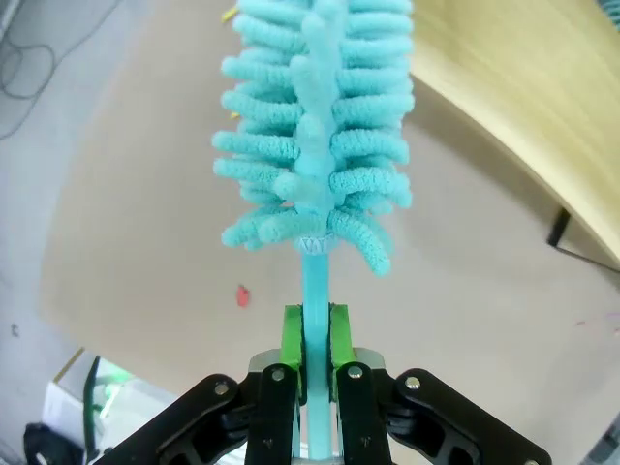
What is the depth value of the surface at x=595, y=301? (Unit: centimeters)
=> roughly 44.6 cm
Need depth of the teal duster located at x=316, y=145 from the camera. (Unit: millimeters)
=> roughly 99 mm
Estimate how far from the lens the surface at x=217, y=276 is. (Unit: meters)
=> roughly 0.384 m
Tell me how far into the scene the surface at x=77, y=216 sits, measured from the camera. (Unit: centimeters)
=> roughly 35.5 cm
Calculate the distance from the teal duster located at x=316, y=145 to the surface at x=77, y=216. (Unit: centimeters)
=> roughly 37.9 cm
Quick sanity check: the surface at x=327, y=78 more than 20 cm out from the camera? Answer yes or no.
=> no
